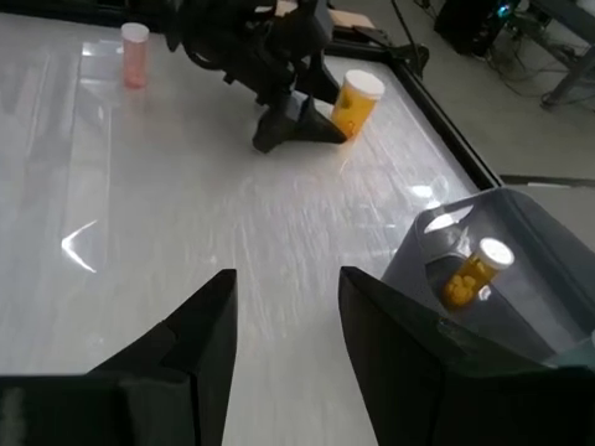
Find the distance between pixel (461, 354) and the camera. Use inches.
2.5 in
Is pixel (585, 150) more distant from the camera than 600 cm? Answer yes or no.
No
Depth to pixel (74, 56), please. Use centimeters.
43.1 cm
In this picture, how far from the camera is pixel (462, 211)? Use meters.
0.335 m
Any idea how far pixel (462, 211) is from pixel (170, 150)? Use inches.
10.4 in
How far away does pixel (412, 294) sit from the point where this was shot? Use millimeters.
288 mm
